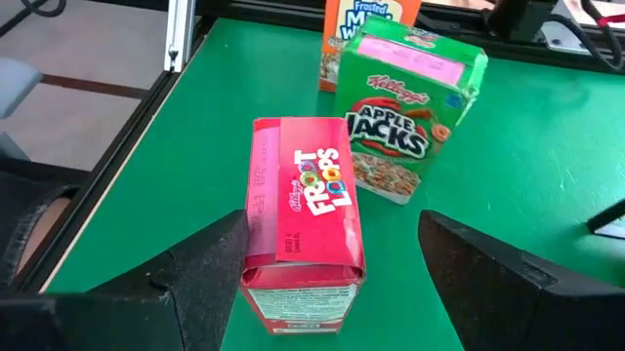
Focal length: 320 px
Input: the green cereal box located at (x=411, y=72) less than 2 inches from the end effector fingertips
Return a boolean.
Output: false
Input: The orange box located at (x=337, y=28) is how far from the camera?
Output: 10.4 inches
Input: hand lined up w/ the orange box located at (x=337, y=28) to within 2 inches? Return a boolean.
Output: false
